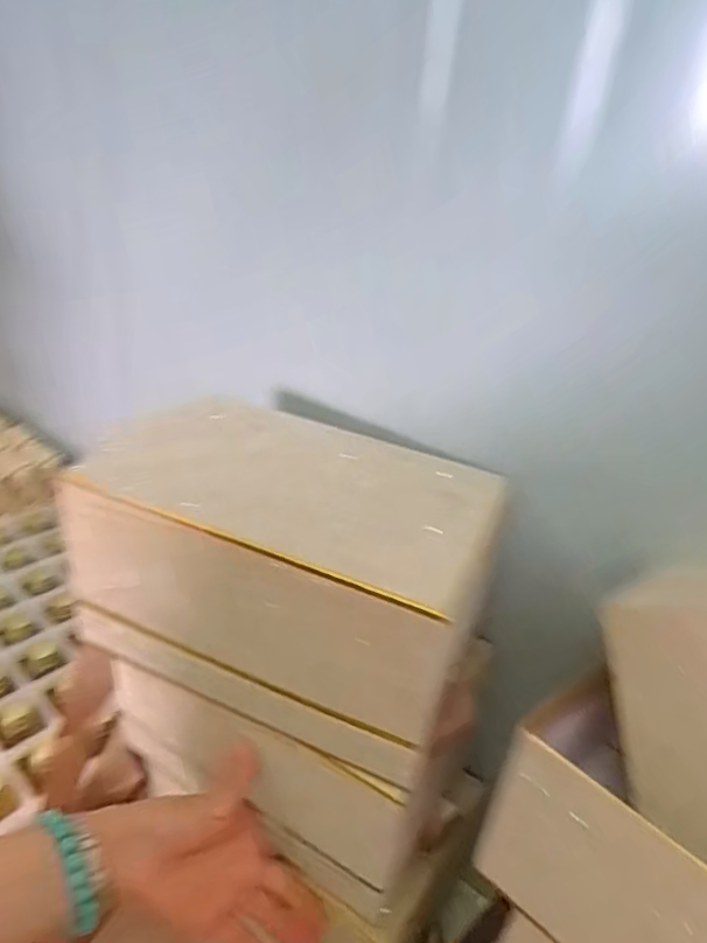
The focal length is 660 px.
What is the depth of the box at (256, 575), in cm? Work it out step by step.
Edge pixels: (65, 472), (472, 629)
True size ≈ 28.4 cm
Size in pixels = √((472 − 65)² + (629 − 472)²) = 436 px
Depth = focal length × true size / size in pixels = 660 × 28.4 / 436 = 43.0 cm
